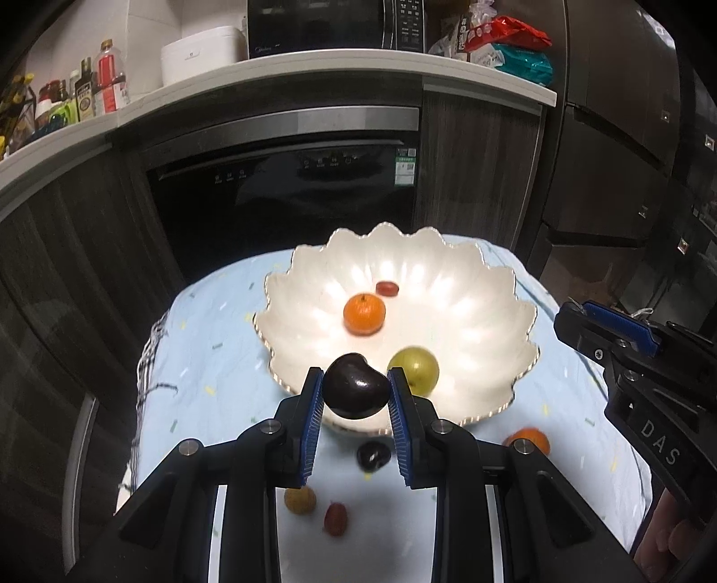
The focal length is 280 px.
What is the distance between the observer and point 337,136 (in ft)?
1.494

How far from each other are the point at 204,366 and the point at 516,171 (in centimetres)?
73.7

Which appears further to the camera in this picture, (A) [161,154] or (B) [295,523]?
(A) [161,154]

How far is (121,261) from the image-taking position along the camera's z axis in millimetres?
404

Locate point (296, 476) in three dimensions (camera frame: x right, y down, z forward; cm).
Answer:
(-1.6, 4.6, 6.3)

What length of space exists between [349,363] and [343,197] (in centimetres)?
50.5

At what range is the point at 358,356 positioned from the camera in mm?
116

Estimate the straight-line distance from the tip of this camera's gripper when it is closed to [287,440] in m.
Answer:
0.061

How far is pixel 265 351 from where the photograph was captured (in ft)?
0.965

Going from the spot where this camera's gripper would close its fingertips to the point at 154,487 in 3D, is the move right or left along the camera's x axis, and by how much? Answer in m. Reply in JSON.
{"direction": "left", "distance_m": 0.052}

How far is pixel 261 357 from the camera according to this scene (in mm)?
289

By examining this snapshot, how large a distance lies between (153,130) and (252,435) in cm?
60.9

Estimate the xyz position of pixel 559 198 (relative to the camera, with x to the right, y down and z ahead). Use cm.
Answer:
(49.4, -25.8, 49.2)

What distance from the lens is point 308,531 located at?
0.161 m

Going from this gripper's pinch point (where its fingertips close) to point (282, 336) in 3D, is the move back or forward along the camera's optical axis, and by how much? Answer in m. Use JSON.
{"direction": "forward", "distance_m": 0.130}

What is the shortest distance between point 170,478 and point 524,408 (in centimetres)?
29.2

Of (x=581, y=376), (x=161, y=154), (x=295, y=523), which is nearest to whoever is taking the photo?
(x=295, y=523)

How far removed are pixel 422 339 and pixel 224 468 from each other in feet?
0.858

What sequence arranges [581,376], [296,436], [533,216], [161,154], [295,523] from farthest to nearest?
[533,216] → [161,154] → [581,376] → [295,523] → [296,436]

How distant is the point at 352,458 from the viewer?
0.691ft

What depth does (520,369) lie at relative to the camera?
0.203 m

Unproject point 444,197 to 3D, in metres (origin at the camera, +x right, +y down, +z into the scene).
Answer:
(0.205, -0.248, 0.570)

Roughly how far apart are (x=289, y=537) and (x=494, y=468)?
19.1cm

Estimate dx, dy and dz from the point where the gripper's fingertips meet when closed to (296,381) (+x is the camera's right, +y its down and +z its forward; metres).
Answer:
(-0.047, 0.027, 0.083)

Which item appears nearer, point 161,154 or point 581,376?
point 581,376

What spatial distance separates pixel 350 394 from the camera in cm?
10.4

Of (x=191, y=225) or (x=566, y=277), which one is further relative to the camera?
(x=566, y=277)
